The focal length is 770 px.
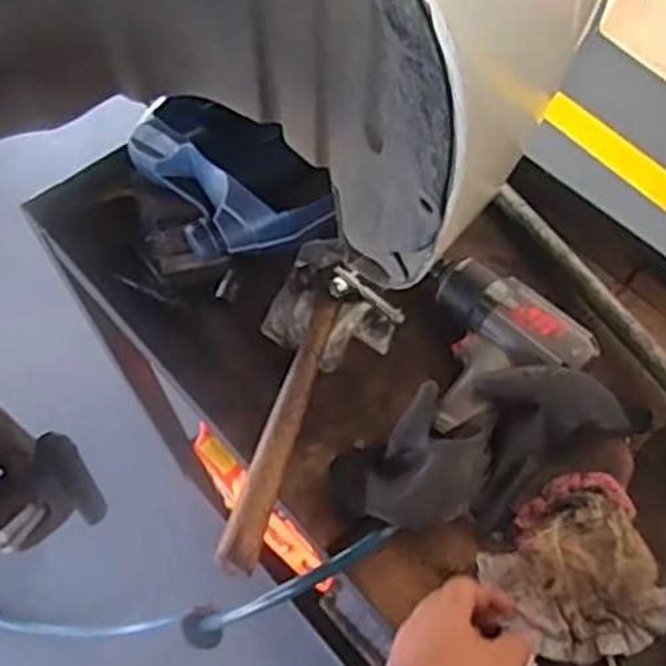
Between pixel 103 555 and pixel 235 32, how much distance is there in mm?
1246

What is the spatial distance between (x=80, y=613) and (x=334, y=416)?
957mm

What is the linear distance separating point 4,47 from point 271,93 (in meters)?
0.177

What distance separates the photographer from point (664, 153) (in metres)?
2.165

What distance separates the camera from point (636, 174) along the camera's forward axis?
1.850m

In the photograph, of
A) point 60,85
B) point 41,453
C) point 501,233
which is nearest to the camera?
point 41,453

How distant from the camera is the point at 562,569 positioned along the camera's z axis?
63.0 centimetres

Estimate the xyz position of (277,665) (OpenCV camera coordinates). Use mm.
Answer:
(-99, 589, 1400)

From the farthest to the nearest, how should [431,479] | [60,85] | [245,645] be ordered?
1. [245,645]
2. [431,479]
3. [60,85]

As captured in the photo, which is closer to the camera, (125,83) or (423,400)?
(125,83)

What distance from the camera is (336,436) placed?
2.412ft

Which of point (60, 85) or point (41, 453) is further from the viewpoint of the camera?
point (60, 85)

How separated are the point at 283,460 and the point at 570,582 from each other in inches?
9.95

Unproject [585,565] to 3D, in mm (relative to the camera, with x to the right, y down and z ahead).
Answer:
(204, 187, 632)

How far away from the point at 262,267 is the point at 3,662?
1018mm

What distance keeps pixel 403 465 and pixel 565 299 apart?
25.7 centimetres

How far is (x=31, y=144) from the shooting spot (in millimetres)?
1875

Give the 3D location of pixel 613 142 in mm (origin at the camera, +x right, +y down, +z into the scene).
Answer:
(663, -450, 1815)

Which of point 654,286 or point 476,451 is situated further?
point 654,286

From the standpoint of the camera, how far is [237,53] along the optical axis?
1.716ft

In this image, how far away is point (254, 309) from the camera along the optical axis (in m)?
0.795

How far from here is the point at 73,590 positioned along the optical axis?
4.822ft

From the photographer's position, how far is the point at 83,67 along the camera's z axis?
0.544m
